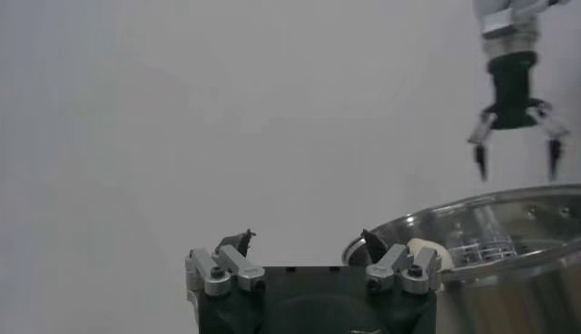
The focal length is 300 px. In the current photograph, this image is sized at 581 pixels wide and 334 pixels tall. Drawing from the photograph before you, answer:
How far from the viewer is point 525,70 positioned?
0.441 m

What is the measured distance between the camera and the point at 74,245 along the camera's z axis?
0.570 m

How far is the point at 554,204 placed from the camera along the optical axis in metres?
0.373

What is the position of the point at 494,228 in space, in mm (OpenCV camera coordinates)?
(297, 88, 435)

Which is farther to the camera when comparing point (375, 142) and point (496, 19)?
point (375, 142)

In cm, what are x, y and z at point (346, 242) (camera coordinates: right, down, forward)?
(12.1, 16.6, 66.4)

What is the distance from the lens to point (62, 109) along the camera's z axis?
1.922 feet

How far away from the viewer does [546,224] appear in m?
0.389

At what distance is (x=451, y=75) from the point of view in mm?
775

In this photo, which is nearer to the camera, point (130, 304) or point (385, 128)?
point (130, 304)

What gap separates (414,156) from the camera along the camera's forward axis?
72.1 centimetres

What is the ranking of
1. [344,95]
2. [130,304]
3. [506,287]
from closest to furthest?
[506,287] < [130,304] < [344,95]

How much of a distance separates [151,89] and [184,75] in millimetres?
75

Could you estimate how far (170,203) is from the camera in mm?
607

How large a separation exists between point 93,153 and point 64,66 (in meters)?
0.187

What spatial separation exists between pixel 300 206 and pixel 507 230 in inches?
14.62

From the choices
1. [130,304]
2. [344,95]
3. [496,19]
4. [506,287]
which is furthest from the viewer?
[344,95]

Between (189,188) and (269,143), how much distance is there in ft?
0.631

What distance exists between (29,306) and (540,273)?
0.767 meters

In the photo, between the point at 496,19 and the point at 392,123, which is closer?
the point at 496,19

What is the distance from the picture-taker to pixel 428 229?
471 mm

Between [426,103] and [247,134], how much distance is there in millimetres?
455

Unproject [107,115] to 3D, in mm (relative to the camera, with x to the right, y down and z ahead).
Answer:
(-374, -106, 600)
